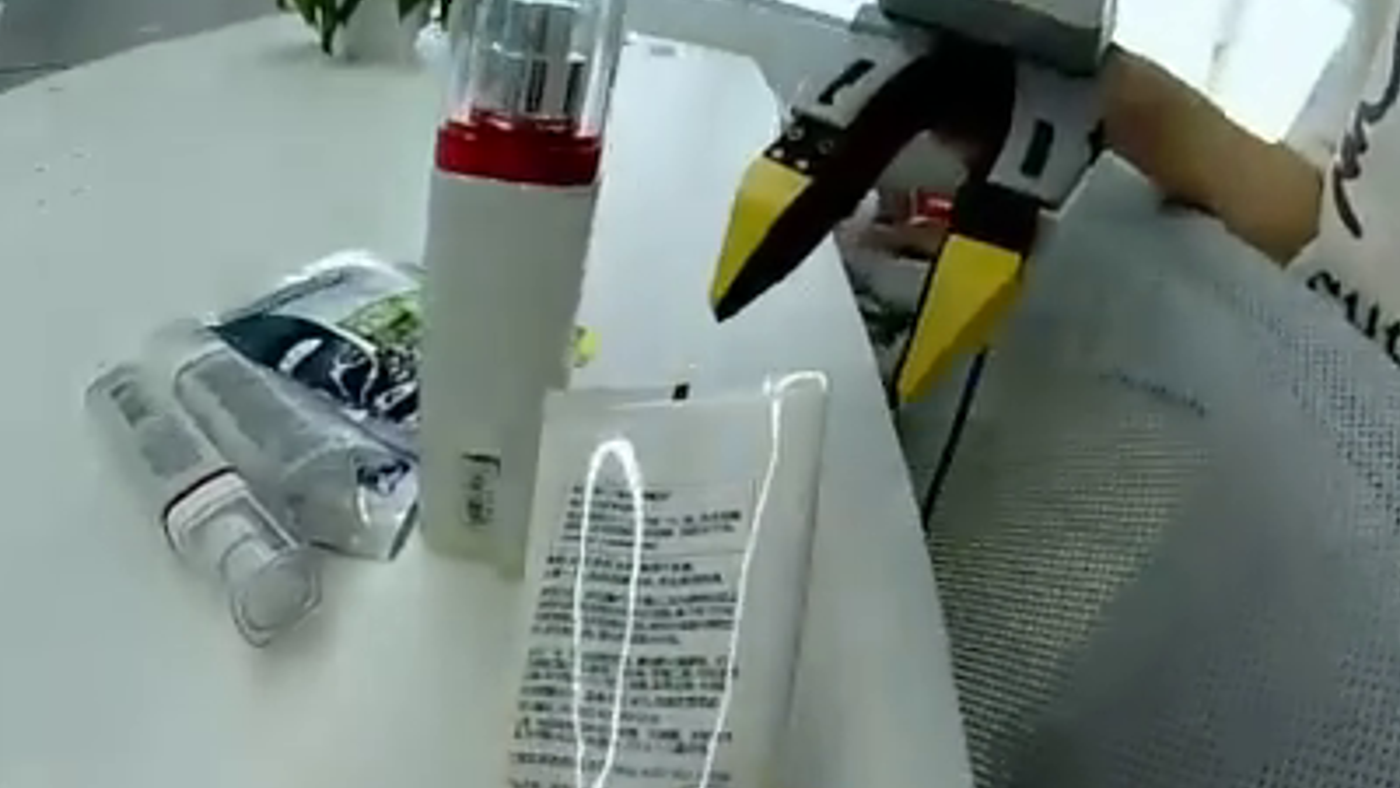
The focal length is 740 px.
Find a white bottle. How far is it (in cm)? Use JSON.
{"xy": [533, 26], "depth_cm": 13.5}
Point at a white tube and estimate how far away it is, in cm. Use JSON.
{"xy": [666, 576], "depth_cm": 11.5}
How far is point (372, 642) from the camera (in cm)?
19.3
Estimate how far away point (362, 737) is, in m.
0.171
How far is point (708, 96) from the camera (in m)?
1.010
